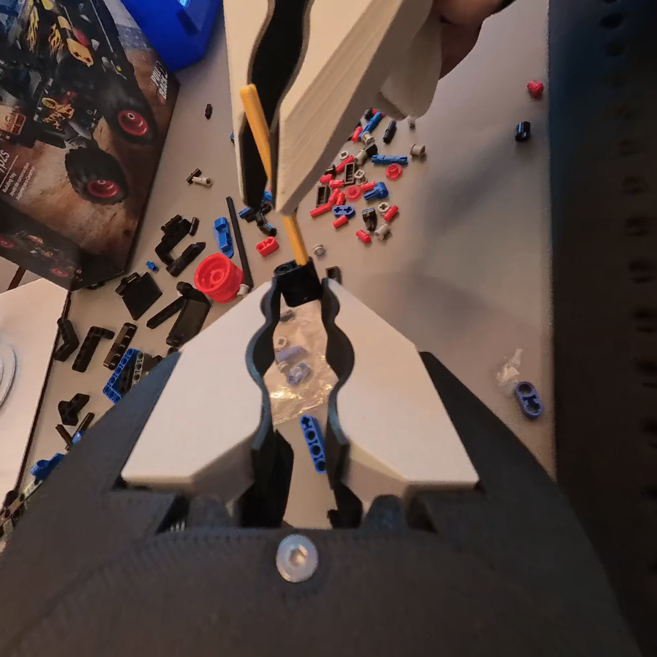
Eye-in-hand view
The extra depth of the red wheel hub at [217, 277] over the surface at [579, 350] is 8.9 centimetres.
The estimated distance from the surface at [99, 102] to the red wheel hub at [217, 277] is 20.4 centimetres.
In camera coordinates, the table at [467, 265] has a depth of 19.5 centimetres.
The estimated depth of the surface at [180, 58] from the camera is 38.1 centimetres.
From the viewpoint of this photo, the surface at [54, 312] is 31.1 centimetres away.
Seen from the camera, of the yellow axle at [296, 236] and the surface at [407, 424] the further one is the yellow axle at [296, 236].
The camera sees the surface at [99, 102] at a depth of 27.8 centimetres.
